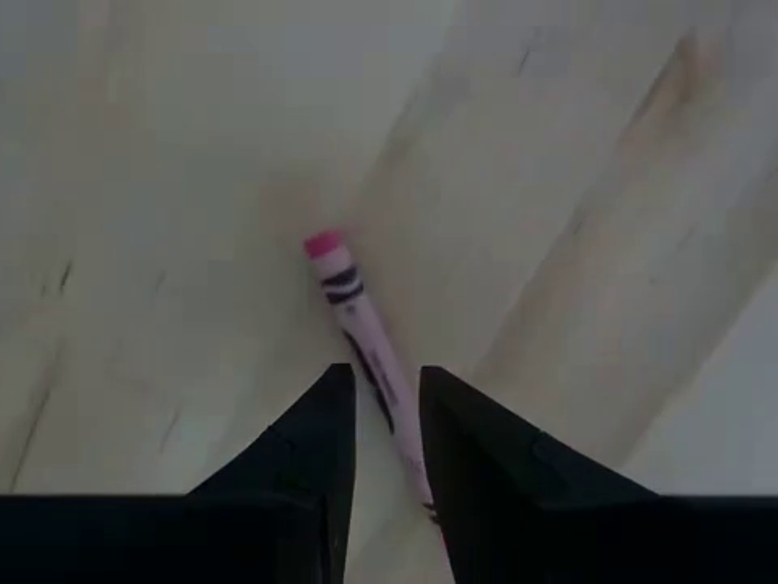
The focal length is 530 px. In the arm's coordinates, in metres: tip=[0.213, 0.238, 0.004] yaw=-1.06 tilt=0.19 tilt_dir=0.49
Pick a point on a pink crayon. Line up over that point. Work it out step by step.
Pink crayon: pixel (328, 252)
Spot straight below the gripper: (385, 363)
Error right in the image ≈ -0.014 m
Error up in the image ≈ 0.026 m
Image right, in the arm's axes = (cos(yaw), sin(yaw)) = (cos(-1.06), sin(-1.06)) = (0.489, -0.872)
Image up, in the arm's axes = (-sin(yaw), cos(yaw)) = (0.872, 0.489)
Move = error right × image right + error up × image up = -0.014 × (0.489, -0.872) + 0.026 × (0.872, 0.489) = (0.016, 0.025) m
Goal = tip + move = (0.213, 0.238) + (0.016, 0.025) = (0.229, 0.263) m
Length of the move = √(0.016² + 0.025²) = 0.030 m
Lined up to begin with (within 0.02 m)? 0.030 ≥ 0.02, so no
